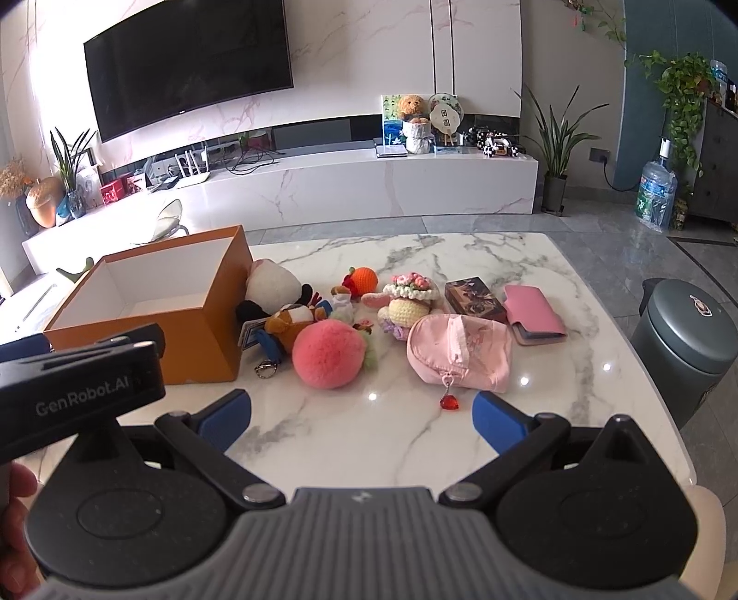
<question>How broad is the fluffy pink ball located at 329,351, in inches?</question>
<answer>3.1 in, roughly.</answer>
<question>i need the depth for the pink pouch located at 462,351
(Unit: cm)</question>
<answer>Roughly 34.8 cm from the viewpoint.</answer>
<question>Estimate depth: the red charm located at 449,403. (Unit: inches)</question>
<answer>The depth is 14.1 in.</answer>
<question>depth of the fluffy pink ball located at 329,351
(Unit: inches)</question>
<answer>Roughly 14.4 in from the viewpoint.</answer>
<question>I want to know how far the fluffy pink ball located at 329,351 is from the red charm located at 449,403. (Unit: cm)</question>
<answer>approx 14.2 cm</answer>
